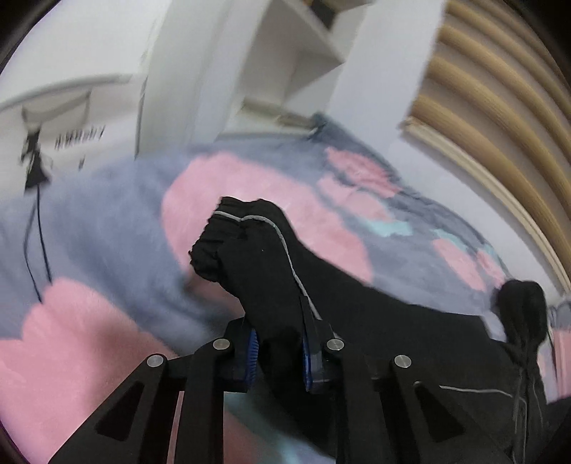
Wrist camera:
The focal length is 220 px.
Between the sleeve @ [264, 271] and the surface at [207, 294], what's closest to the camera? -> It's the sleeve @ [264, 271].
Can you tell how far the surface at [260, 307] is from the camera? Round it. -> The camera is 10 cm from the surface at [260, 307].
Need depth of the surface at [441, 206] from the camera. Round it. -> The depth is 63 cm.
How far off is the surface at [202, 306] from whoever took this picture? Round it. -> 15 cm.
